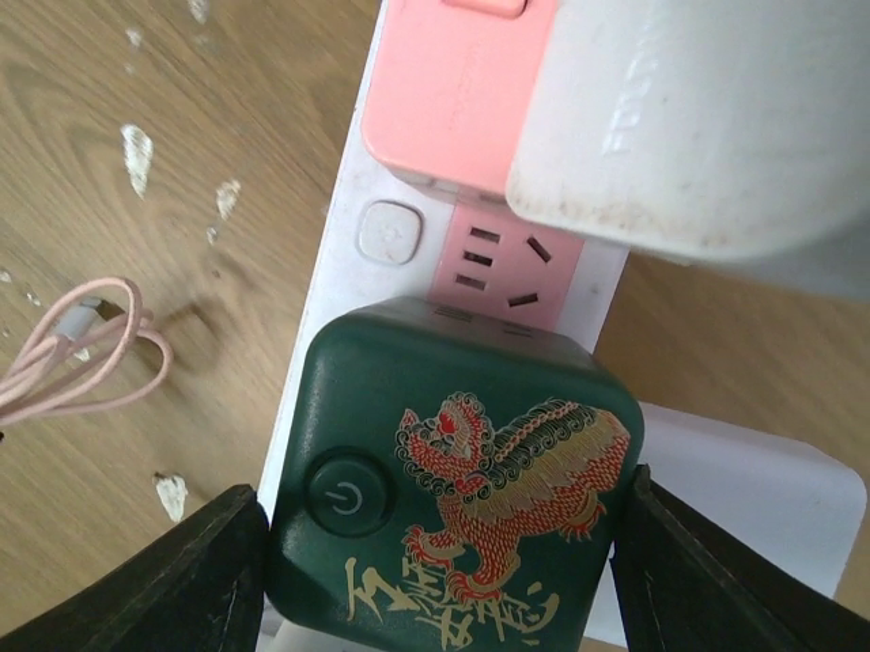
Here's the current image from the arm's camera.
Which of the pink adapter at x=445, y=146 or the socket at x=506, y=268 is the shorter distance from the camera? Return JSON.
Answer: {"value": "pink adapter"}
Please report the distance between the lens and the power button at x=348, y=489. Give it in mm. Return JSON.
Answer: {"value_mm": 85}
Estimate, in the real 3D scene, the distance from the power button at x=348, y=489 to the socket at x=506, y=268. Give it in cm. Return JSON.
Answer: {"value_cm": 6.9}
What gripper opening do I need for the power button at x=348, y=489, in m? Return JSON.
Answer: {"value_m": 0.013}
